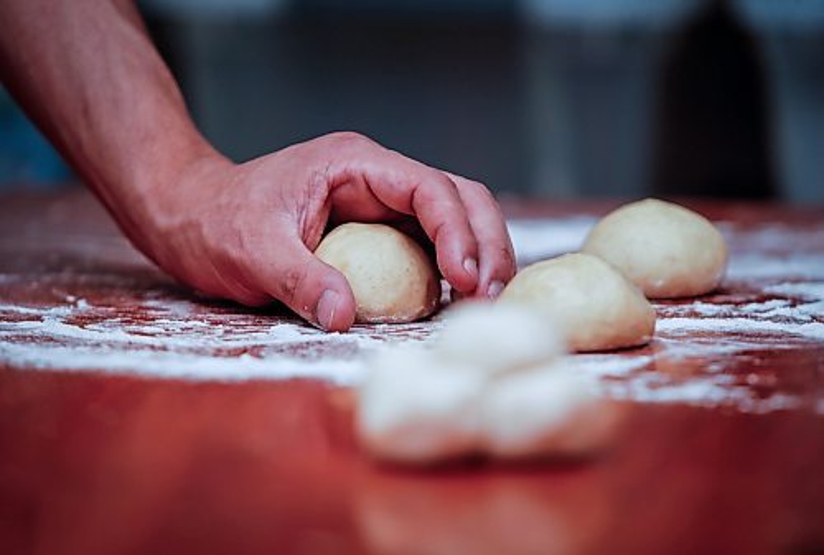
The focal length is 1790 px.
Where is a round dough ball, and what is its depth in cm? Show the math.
Location: (585, 302)
Endpoints: (516, 275), (653, 330)
Span in the image = √((653 − 516)² + (330 − 275)²) = 148 px
True span ≈ 5.8 cm
Distance = focal length × true span ÷ span in the image = 1790 × 5.8 ÷ 148 = 70.1 cm
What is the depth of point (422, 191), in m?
0.747
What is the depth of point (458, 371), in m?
0.541
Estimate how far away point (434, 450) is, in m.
0.540
